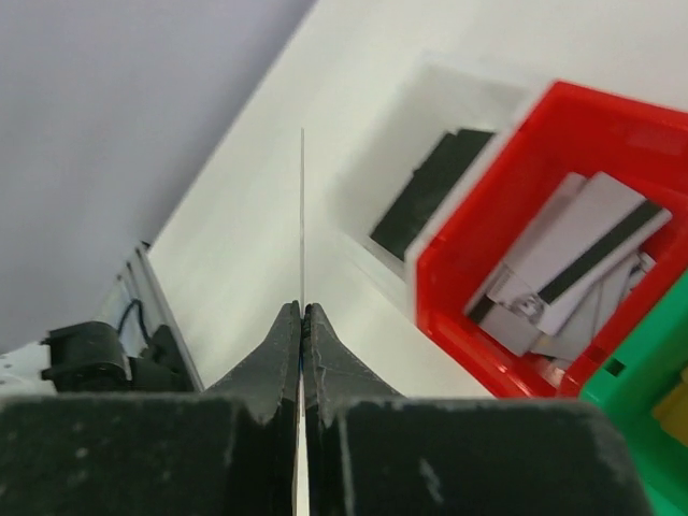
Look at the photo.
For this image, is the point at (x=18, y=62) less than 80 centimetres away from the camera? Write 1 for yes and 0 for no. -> 1
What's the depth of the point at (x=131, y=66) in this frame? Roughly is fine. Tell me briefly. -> I'd estimate 63 centimetres.
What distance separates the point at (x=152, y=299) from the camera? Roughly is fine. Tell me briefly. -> 67 centimetres or so.
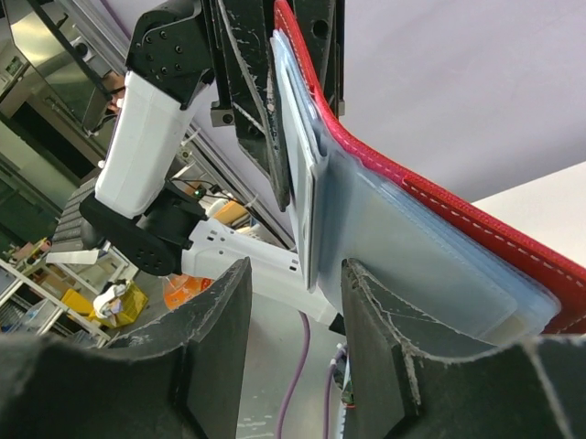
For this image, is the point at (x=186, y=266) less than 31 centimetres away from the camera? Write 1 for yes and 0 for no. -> 0
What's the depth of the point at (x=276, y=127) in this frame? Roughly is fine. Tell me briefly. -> I'd estimate 17 centimetres.
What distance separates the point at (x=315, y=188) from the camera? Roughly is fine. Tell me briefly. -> 13 centimetres or so.
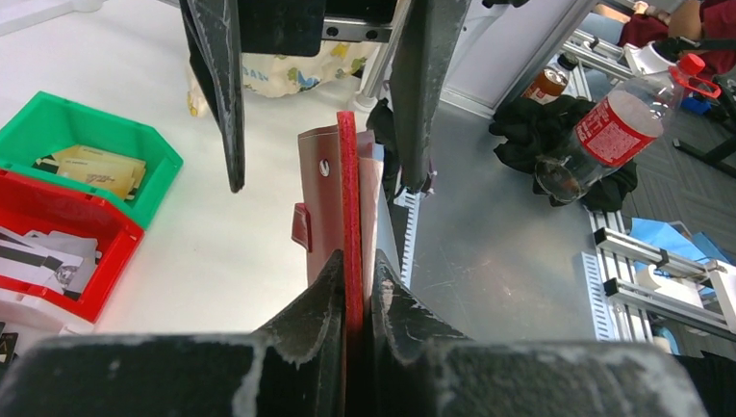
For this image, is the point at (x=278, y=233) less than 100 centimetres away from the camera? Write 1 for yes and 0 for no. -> 1
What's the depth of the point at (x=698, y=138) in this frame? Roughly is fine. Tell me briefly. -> I'd estimate 337 centimetres.
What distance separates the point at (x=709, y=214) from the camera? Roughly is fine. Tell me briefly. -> 275 centimetres or so.
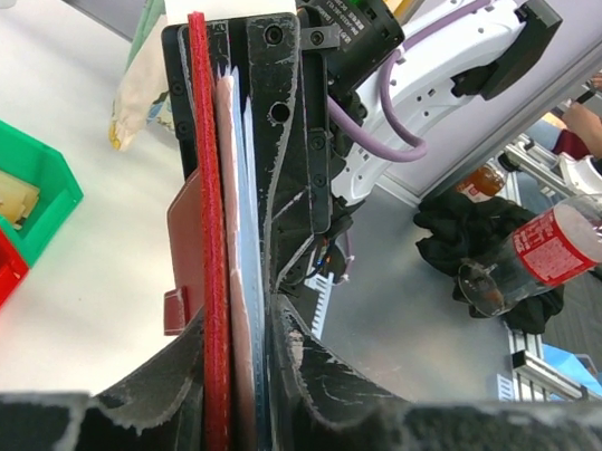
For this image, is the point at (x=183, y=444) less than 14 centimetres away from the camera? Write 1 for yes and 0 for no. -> 1
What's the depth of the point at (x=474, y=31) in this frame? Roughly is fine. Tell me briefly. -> I'd estimate 41 centimetres.
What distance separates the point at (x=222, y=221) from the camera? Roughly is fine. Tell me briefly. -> 10 centimetres or so.
